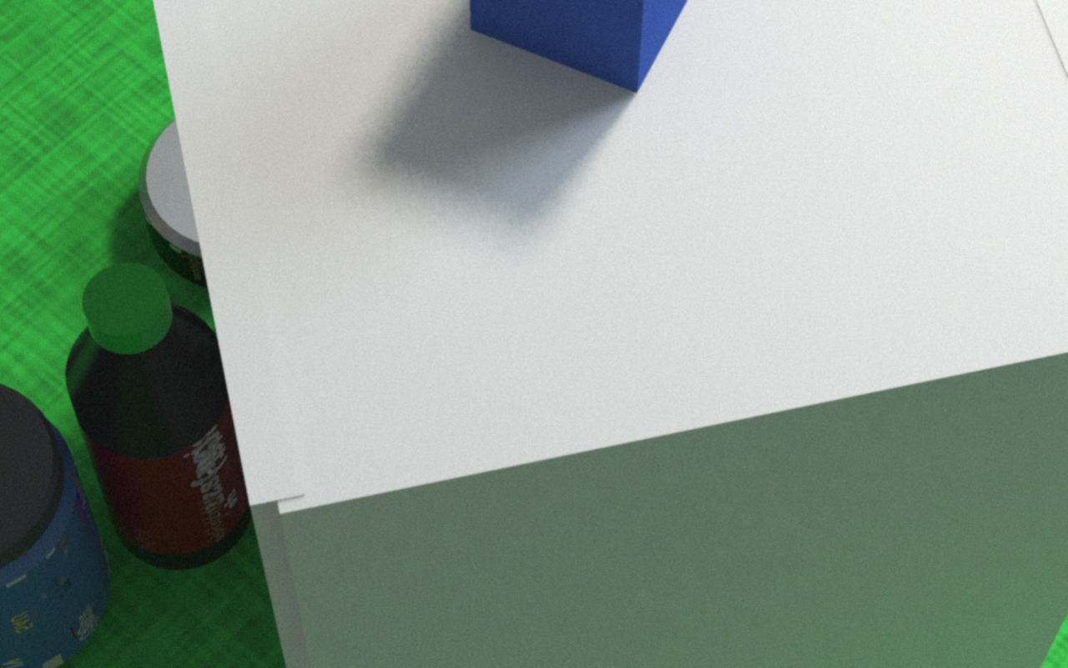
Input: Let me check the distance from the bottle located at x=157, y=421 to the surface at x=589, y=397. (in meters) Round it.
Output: It comes to 0.32 m.
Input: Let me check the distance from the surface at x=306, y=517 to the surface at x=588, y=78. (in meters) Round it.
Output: It comes to 0.14 m.
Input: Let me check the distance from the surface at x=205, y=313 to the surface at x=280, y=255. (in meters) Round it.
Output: It comes to 0.43 m.
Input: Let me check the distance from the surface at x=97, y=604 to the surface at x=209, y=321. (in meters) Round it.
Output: It comes to 0.14 m.
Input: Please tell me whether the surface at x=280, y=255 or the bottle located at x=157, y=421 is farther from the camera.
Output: The farther one is the bottle located at x=157, y=421.
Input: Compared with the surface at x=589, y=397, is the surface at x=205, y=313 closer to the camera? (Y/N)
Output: N
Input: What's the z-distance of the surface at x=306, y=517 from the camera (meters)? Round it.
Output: Around 0.58 m.
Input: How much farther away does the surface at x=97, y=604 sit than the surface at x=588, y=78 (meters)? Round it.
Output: That's about 0.31 m.
